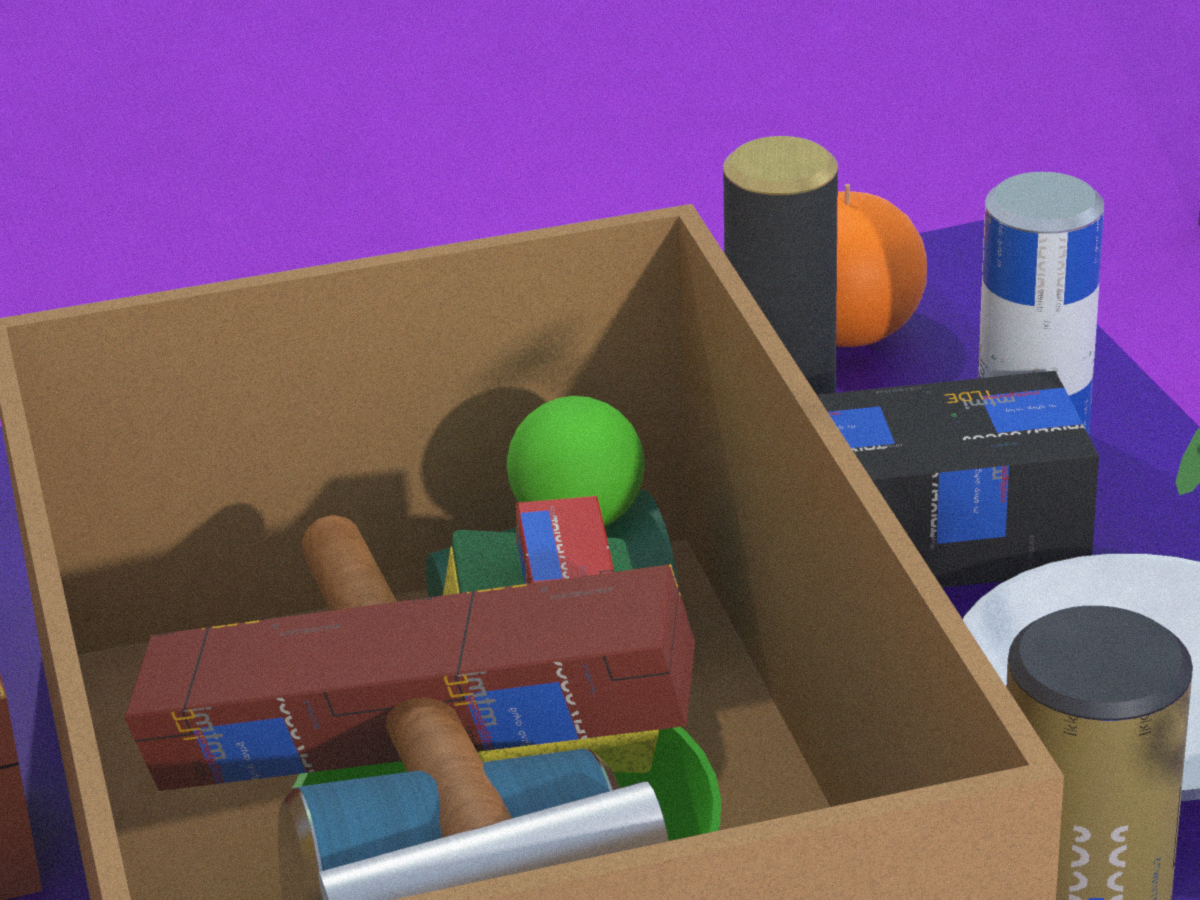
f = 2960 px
Let me know the depth of the can at (1109, 743).
Options: 2 ft | 1 ft | 3 ft
3 ft
Distance from camera to the hammer at (461, 775): does it exceed 4.8 ft?
Options: Yes | No
No
What is the Euclidean distance between the can at (1109, 743) and the surface at (1124, 26)?
Options: 16 ft | 4 ft | 8 ft | 32 ft
8 ft
